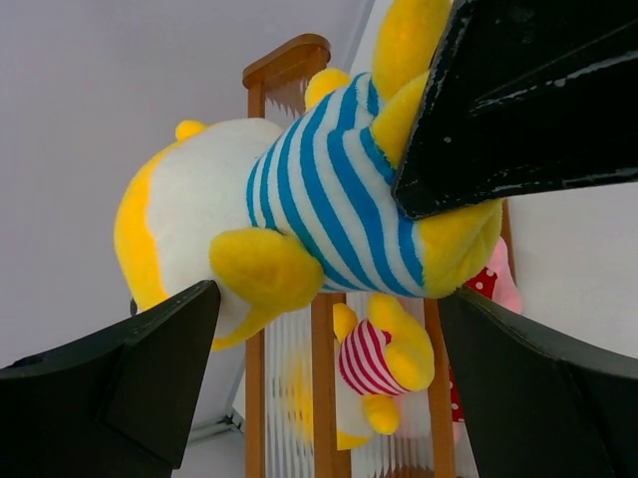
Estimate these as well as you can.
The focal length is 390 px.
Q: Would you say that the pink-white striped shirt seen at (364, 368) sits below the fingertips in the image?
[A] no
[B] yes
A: B
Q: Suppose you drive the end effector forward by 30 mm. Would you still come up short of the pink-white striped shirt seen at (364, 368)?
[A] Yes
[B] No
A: A
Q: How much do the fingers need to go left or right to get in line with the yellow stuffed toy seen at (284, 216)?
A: 14 mm left
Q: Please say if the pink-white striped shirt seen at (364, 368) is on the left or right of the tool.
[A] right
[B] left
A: A
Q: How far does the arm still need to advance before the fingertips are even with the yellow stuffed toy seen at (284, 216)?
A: 10 mm
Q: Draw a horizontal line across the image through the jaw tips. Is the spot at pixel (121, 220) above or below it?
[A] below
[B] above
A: B
